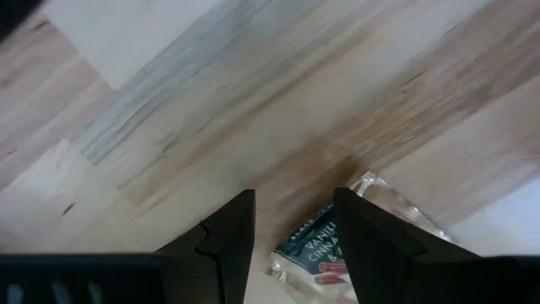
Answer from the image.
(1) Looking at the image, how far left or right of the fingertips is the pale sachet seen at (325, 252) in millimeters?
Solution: 14 mm right
